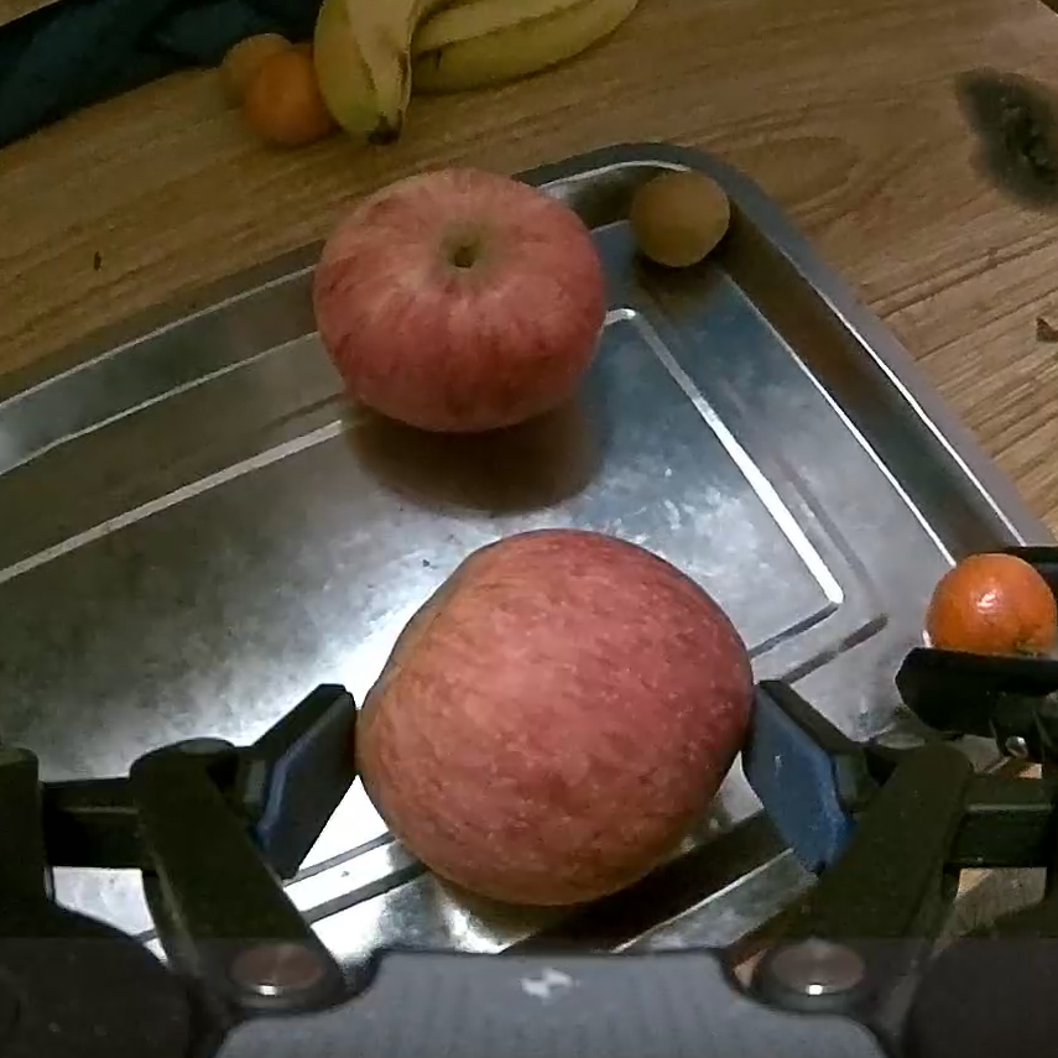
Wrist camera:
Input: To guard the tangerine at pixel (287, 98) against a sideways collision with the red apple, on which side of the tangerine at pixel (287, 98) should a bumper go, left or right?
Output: right
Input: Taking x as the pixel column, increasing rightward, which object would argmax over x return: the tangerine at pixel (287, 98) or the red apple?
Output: the red apple
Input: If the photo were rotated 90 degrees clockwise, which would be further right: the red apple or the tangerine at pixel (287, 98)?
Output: the tangerine
